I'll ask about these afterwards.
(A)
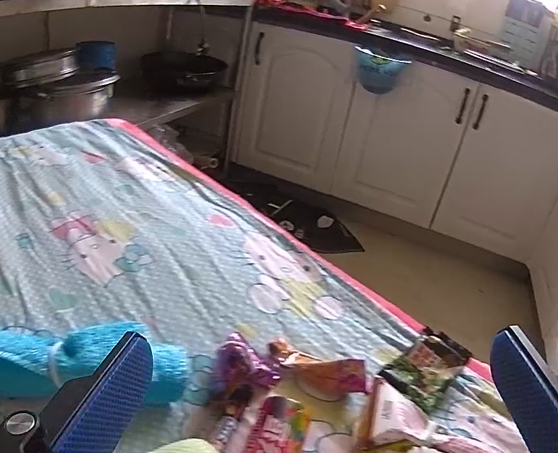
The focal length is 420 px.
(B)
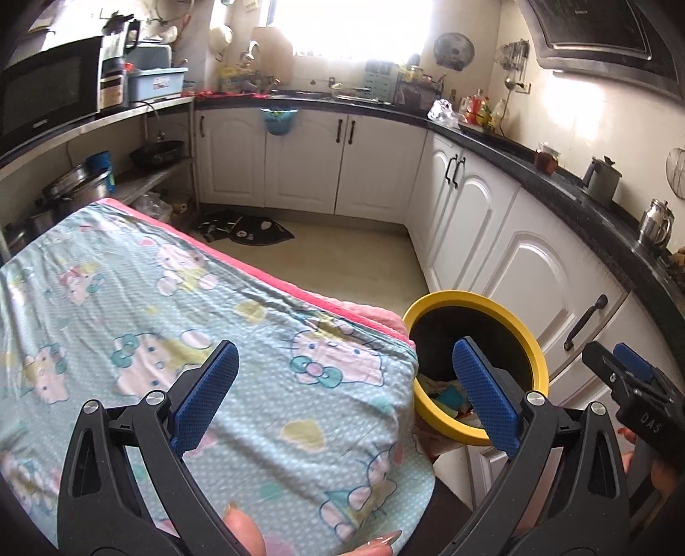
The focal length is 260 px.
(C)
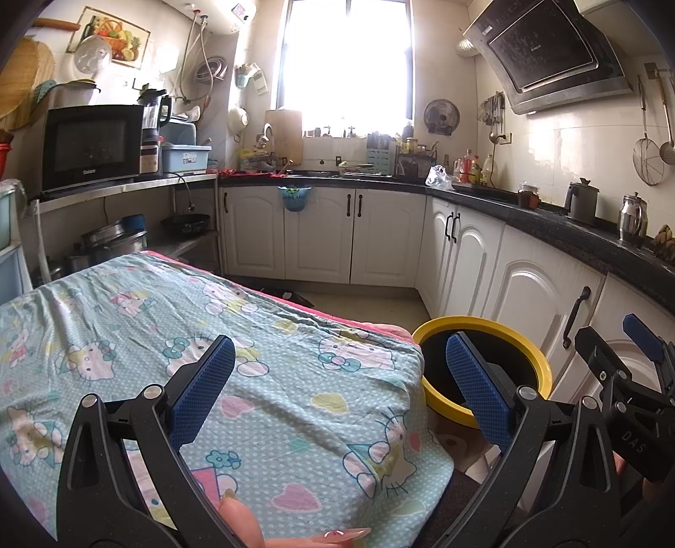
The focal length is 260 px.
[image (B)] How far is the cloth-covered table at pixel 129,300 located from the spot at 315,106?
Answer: About 1.222 m apart.
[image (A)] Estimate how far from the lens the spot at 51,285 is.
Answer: Somewhere near 0.325 m.
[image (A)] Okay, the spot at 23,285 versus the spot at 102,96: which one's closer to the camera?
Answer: The nearer one is the spot at 23,285.
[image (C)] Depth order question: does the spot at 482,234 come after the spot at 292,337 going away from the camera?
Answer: Yes.
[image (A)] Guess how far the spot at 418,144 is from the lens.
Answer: It's roughly 1.384 m from the lens.
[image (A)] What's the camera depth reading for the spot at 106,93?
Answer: It's roughly 0.924 m from the lens.
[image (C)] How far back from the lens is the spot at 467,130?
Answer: Looks like 1.695 m.
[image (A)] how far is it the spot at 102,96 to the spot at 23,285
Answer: 0.726 m or so.
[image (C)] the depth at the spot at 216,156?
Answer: 1.618 m.
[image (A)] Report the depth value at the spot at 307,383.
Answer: It's 0.295 m away.
